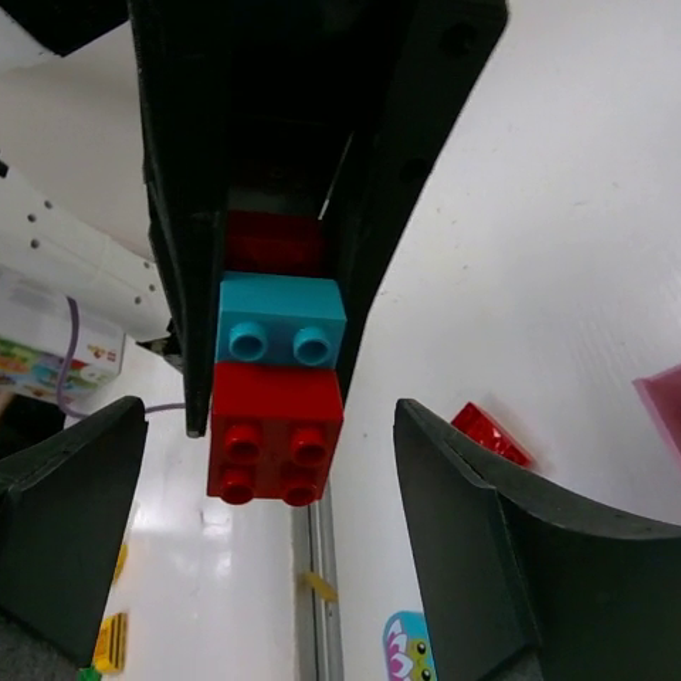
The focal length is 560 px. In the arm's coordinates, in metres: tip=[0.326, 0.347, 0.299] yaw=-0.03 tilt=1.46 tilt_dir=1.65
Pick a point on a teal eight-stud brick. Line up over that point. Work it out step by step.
Teal eight-stud brick: at (278, 319)
Spot straight below the gripper: (267, 408)
Error right in the image ~ 0.019 m
Error up in the image ~ 0.014 m
Image right, in the arm's axes = (cos(yaw), sin(yaw)) = (cos(-0.03), sin(-0.03)) = (1.000, -0.030)
Image up, in the arm's axes = (-sin(yaw), cos(yaw)) = (0.030, 1.000)
Move = error right * image right + error up * image up = 0.019 * (1.000, -0.030) + 0.014 * (0.030, 1.000) = (0.019, 0.013) m
Target = tip + move = (0.326, 0.347) + (0.019, 0.013) = (0.345, 0.360) m
Distance to move = sqrt(0.019**2 + 0.013**2) = 0.023 m
Lined up already (within 0.02 m)? 0.023 >= 0.02, so no
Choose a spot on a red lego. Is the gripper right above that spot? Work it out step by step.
Red lego: at (274, 414)
Spot straight below the gripper: (267, 408)
Error right in the image ~ 0.013 m
Error up in the image ~ -0.009 m
Image right, in the arm's axes = (cos(yaw), sin(yaw)) = (cos(-0.03), sin(-0.03)) = (1.000, -0.030)
Image up, in the arm's axes = (-sin(yaw), cos(yaw)) = (0.030, 1.000)
Move = error right * image right + error up * image up = 0.013 * (1.000, -0.030) + (-0.009) * (0.030, 1.000) = (0.013, -0.009) m
Target = tip + move = (0.326, 0.347) + (0.013, -0.009) = (0.339, 0.338) m
Distance to move = sqrt(0.013**2 + (-0.009)**2) = 0.016 m
Lined up (within 0.02 m)? 0.016 < 0.02, so yes
